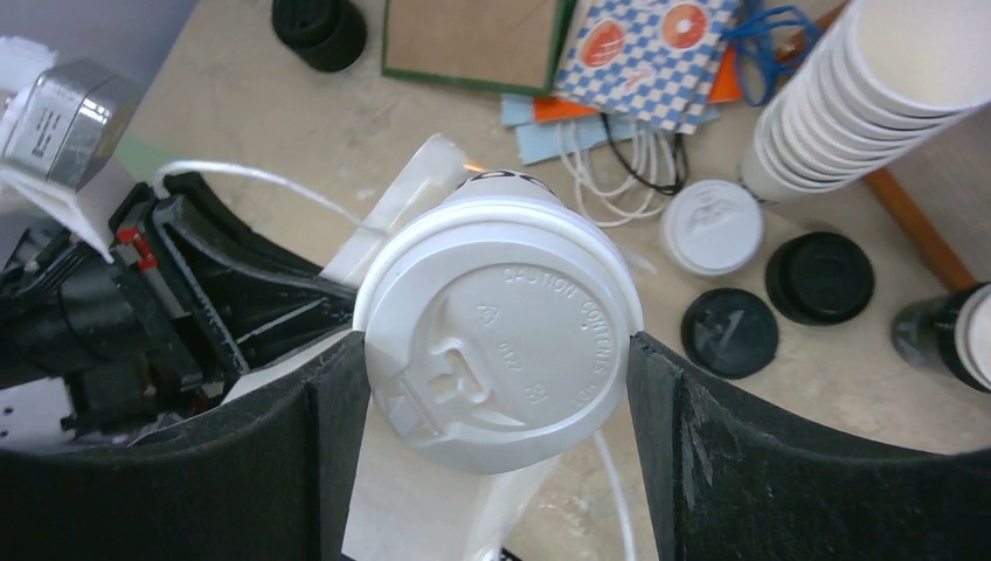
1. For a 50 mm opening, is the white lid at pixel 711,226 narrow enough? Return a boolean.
False
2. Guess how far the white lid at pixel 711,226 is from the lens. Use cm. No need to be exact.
About 47 cm from the camera.
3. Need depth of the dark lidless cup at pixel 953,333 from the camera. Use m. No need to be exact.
Looks like 0.38 m.
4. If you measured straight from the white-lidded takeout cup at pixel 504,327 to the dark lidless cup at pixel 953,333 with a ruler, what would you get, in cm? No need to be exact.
approx 41 cm
